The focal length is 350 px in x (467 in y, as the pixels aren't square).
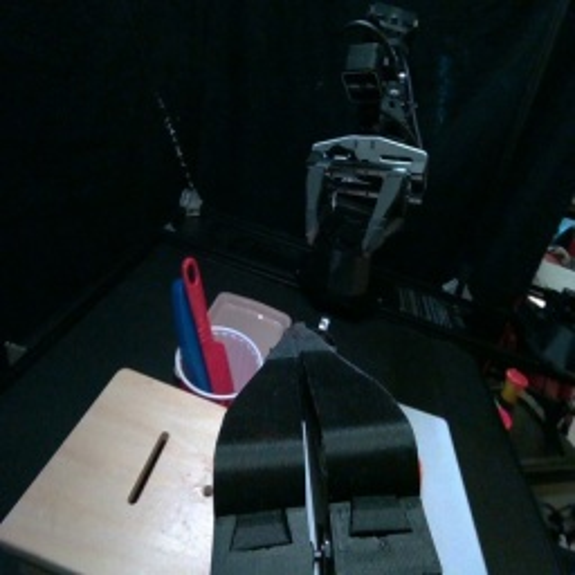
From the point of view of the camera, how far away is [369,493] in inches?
2.80

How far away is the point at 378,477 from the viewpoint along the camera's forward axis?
0.071m

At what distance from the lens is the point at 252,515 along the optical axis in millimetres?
70
